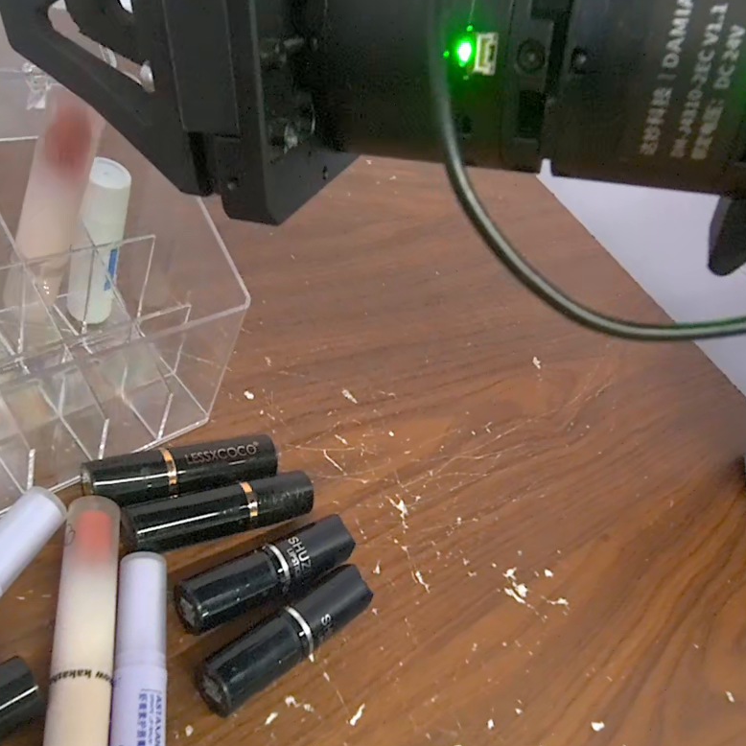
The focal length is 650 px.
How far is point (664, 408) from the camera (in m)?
0.49
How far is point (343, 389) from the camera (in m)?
0.36
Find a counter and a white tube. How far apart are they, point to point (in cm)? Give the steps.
Counter: pixel (564, 528), depth ≈ 36.5 cm
White tube: pixel (104, 246), depth ≈ 28.1 cm
Difference in the image plane ≈ 26.1 cm
Depth difference = 36.5 − 28.1 = 8.4 cm
Total distance = √(difference in the image plane² + depth difference²) = √(26.1² + 8.4²) = 27.4 cm
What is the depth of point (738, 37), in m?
0.11
